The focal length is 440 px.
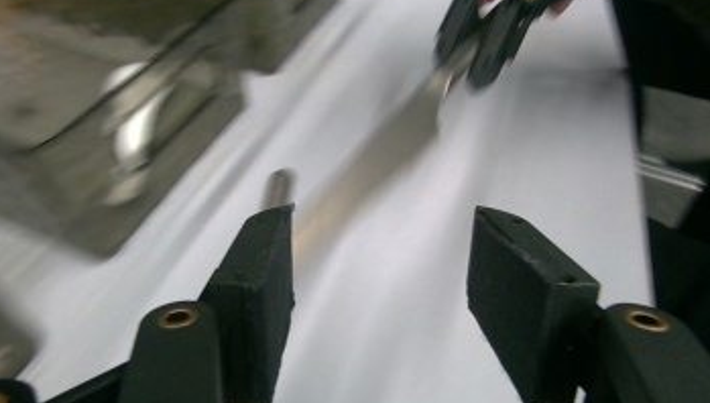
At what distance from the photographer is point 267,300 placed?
74 mm

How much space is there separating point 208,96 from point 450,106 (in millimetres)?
168

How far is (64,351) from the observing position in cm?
18.8

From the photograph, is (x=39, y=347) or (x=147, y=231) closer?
(x=39, y=347)

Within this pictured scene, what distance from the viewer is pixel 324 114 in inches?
12.07

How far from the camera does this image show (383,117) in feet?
1.018

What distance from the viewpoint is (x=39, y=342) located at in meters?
0.188

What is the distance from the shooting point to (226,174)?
10.39 inches

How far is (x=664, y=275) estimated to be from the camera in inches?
12.13

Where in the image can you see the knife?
(381, 153)

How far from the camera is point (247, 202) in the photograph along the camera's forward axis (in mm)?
251

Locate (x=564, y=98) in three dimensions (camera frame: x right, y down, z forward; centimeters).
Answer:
(15.9, -7.8, 34.0)

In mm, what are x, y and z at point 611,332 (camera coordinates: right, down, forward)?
(38, 19, 65)

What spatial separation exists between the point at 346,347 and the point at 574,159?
201mm

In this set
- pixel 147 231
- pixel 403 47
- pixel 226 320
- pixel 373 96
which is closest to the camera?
pixel 226 320

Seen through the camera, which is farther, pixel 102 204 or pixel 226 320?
pixel 102 204

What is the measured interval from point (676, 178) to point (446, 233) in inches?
45.02

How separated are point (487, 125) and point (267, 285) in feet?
0.887
